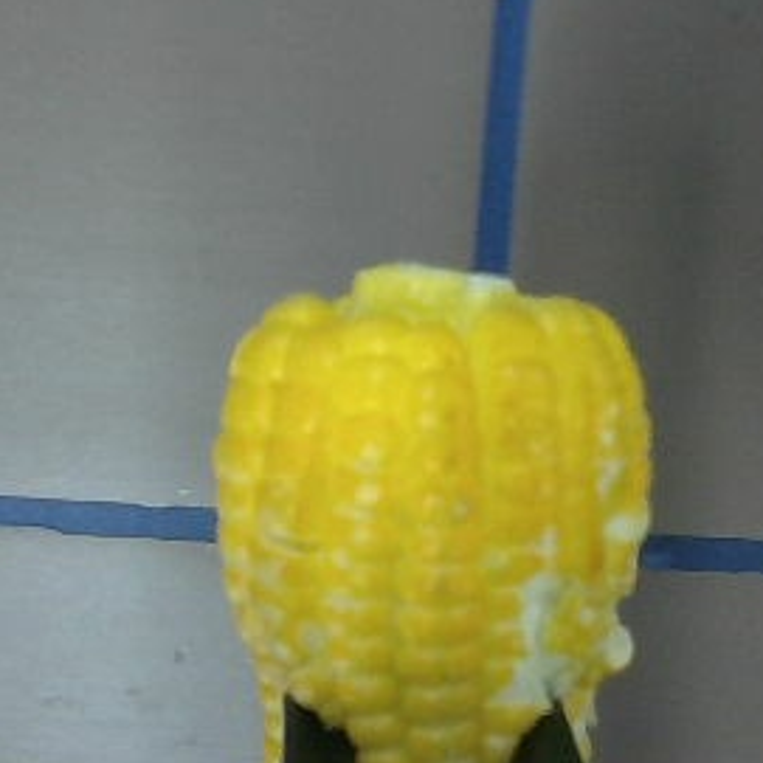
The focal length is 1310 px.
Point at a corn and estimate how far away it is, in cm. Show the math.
Position in the image: (432, 451)
Edges: (237, 619), (618, 619)
Apparent size = 618 − 237 = 381 px
Real size ≈ 4.5 cm
Depth = focal length × real size / apparent size = 1310 × 4.5 / 381 = 15.5 cm
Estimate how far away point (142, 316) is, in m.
0.39
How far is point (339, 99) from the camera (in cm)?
38.2
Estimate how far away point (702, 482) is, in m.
0.39
